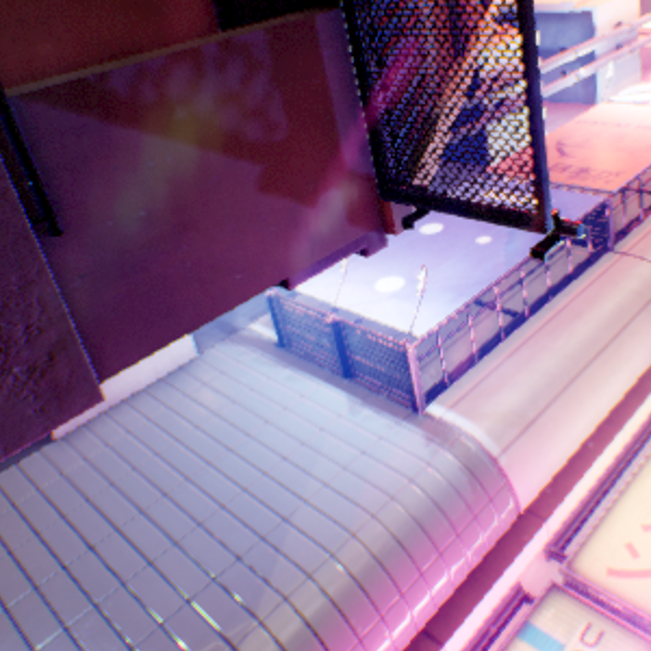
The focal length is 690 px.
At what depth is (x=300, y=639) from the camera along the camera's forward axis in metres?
6.55

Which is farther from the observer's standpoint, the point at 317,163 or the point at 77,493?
the point at 77,493

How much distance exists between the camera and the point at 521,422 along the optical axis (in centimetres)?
807

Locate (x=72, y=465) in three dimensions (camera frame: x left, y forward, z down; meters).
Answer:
(2.92, 9.21, 1.59)

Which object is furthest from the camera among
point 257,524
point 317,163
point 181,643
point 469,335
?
point 469,335

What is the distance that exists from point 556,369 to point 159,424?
5069mm

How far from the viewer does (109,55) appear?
4162 millimetres

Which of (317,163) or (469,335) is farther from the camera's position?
(469,335)

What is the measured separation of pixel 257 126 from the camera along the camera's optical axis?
11.5 feet

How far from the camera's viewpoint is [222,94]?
3.35 meters

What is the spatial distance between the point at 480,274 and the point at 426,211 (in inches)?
197

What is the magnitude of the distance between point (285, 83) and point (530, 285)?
744cm

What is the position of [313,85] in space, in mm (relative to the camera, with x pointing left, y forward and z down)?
(57, 3653, -1298)

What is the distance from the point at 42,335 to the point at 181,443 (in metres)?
6.15

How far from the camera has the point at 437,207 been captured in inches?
148

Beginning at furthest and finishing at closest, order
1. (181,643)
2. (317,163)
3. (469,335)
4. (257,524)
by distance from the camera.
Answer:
1. (469,335)
2. (257,524)
3. (181,643)
4. (317,163)

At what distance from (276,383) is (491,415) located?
2.99m

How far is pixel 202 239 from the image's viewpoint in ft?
11.6

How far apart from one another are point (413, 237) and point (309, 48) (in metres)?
6.91

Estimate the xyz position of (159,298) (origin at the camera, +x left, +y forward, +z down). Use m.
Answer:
(0.76, 3.47, -0.15)

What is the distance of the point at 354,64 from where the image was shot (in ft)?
12.0

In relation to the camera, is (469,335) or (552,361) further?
(469,335)

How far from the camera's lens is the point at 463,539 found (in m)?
7.37
